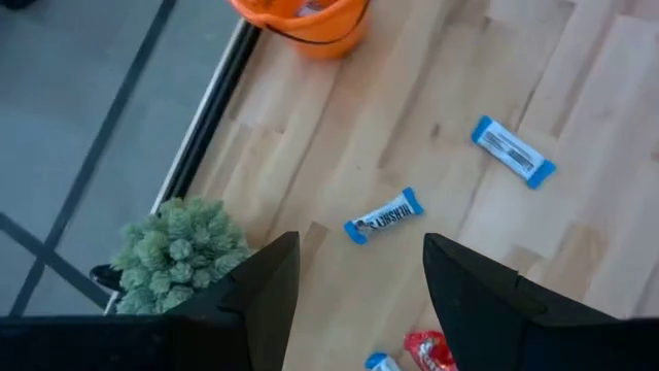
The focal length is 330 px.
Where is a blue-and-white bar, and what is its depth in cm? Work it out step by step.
Pixel: (383, 215)
Opposite edges: (348, 234), (417, 199)
Apparent size = √((417 - 348)² + (234 - 199)²) = 77 px
Real size ≈ 9.1 cm
Depth = focal length × real size / apparent size = 330 × 9.1 / 77 = 39.0 cm
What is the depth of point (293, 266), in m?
0.091
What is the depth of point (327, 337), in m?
0.407
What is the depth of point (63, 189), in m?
1.587
